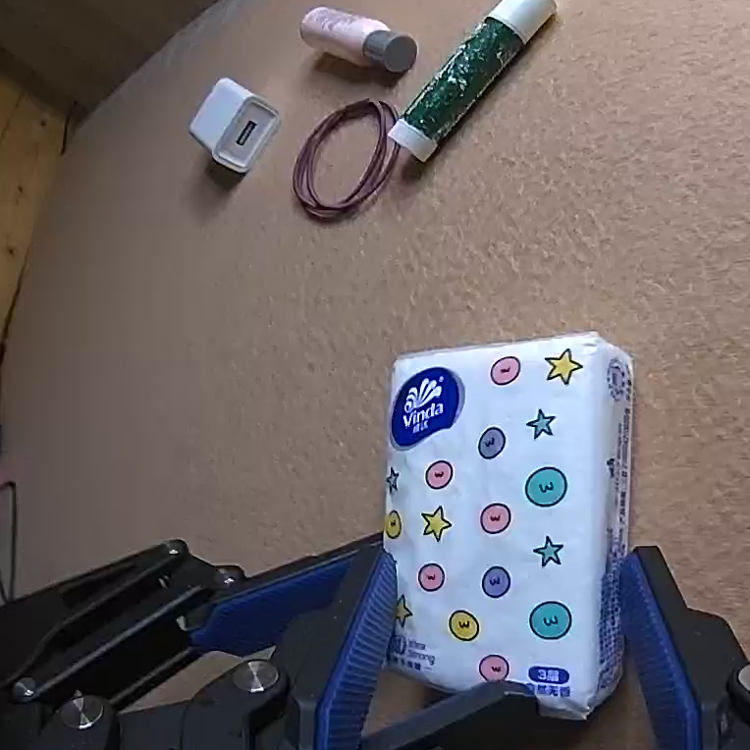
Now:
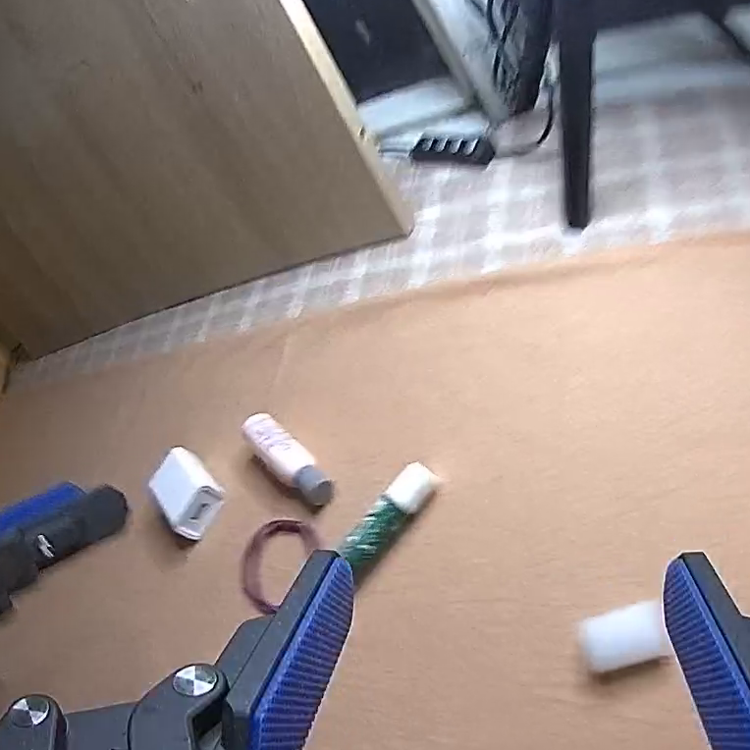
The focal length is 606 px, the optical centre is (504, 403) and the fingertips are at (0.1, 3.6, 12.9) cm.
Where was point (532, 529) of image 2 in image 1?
[699, 30]
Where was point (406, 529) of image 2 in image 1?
[515, 63]
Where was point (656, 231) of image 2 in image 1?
out of view
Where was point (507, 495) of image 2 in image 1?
[656, 1]
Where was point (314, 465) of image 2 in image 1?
[388, 29]
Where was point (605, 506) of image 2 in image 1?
out of view
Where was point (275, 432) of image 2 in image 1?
[339, 15]
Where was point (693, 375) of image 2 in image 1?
out of view
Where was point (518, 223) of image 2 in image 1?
out of view
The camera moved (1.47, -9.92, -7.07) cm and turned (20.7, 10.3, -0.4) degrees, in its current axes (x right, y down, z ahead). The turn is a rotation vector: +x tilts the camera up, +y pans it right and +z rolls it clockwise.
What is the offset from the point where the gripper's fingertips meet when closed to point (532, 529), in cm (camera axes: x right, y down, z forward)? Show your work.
In image 1: (699, 30)
Lens distortion: too large to triangulate
Depth by eye ~ 24.7 cm
Right of the camera = (x - centre x) * depth / focal length = (532 - 504) * 24.7 / 606 = 1.1 cm
Down from the camera = (y - centre y) * depth / focal length = (529 - 403) * 24.7 / 606 = 5.1 cm
Offset = (right, down, depth) - fingertips = (1.1, 5.1, 24.7) - (0.1, 3.6, 12.9) = (1.0, 1.5, 11.8) cm
Between the fingers? no
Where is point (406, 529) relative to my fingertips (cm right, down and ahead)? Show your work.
In image 1: (515, 63)
Lens distortion: too large to triangulate
Depth by eye ~ 27.1 cm
Right of the camera ~ -4.5 cm
Down from the camera ~ 5.8 cm
Offset = (right, down, depth) - fingertips = (-4.5, 5.8, 27.1) - (0.1, 3.6, 12.9) = (-4.6, 2.2, 14.2) cm
Between the fingers? no
